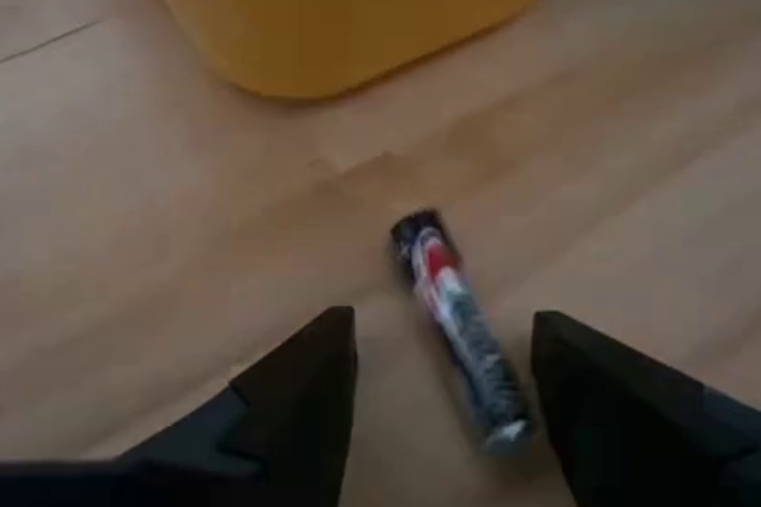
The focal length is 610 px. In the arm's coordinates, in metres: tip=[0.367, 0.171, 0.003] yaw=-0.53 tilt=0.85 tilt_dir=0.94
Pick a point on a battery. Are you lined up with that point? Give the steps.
Battery: pixel (425, 250)
Spot straight below the gripper: (441, 335)
Gap right in the image ≈ -0.004 m
Gap up in the image ≈ 0.014 m
Image right, in the arm's axes = (cos(yaw), sin(yaw)) = (cos(-0.53), sin(-0.53)) = (0.863, -0.506)
Image up, in the arm's axes = (-sin(yaw), cos(yaw)) = (0.506, 0.863)
Move = gap right × image right + gap up × image up = -0.004 × (0.863, -0.506) + 0.014 × (0.506, 0.863) = (0.004, 0.014) m
Goal = tip + move = (0.367, 0.171) + (0.004, 0.014) = (0.371, 0.185) m
Length of the move = √(0.004² + 0.014²) = 0.015 m
Lined up (within 0.02 m)? 0.015 < 0.02, so yes
